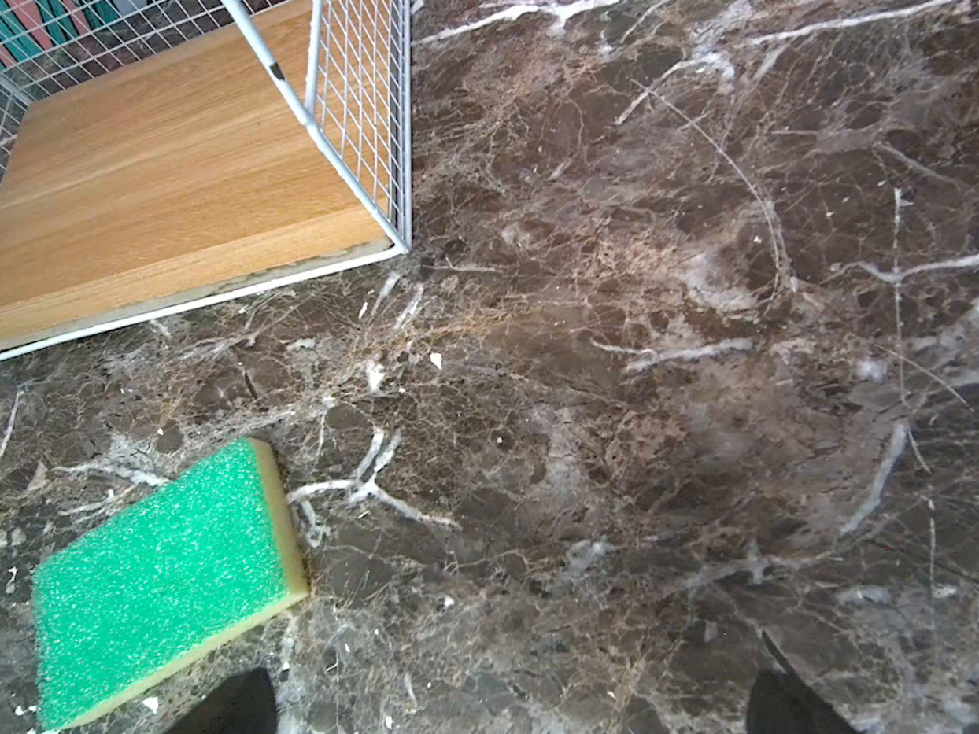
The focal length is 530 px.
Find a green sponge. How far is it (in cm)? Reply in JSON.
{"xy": [190, 567], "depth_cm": 22.0}
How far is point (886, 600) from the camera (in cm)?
16.8
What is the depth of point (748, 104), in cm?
23.8
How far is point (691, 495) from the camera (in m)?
0.194
